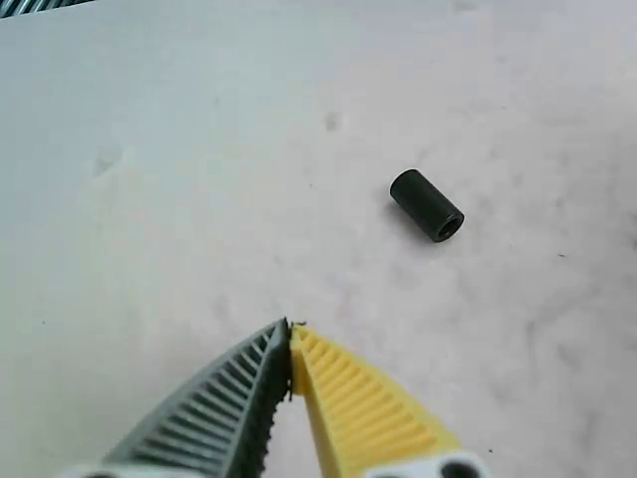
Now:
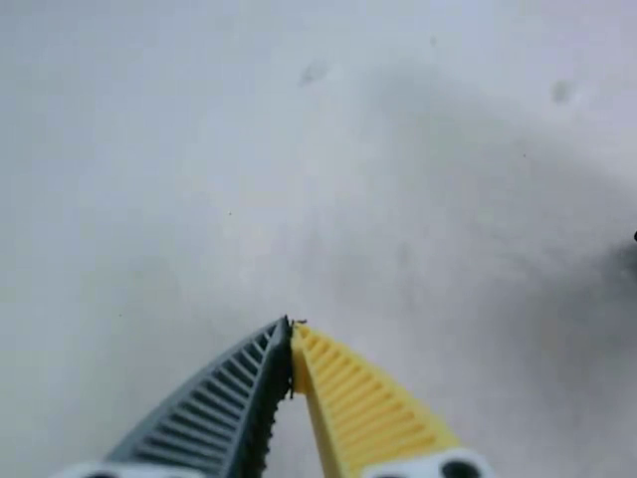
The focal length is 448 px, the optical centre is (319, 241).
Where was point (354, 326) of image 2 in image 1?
hidden
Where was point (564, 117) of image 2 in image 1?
[337, 141]
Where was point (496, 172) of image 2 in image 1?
[290, 205]
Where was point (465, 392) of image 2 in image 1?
[298, 418]
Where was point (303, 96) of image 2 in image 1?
[103, 181]
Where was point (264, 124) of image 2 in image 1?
[68, 220]
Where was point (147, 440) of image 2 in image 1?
on the gripper
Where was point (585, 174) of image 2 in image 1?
[362, 186]
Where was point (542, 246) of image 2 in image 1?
[340, 260]
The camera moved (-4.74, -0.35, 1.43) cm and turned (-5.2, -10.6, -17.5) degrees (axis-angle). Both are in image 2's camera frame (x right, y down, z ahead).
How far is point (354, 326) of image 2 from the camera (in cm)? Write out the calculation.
In image 1: hidden, so can't triangulate
Depth by eye ≈ 18.5 cm
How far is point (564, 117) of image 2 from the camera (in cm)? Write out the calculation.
In image 1: (337, 141)
Lens distortion: small
Without the rotation = (337, 141) rotated by (5.2, 10.6, 17.5) degrees = (460, 118)
Shift in x = 460 - 564 = -104 px
Pixels from centre = 460 - 319 = 141 px
Depth = (focal length · move right - pixels from centre · move ahead) / shift = (448 · (-4.74) - 141 · 1.43) / (-104) = (-2123.52 - 201.63) / (-104) = -2325.15 / (-104) = 22.4 cm
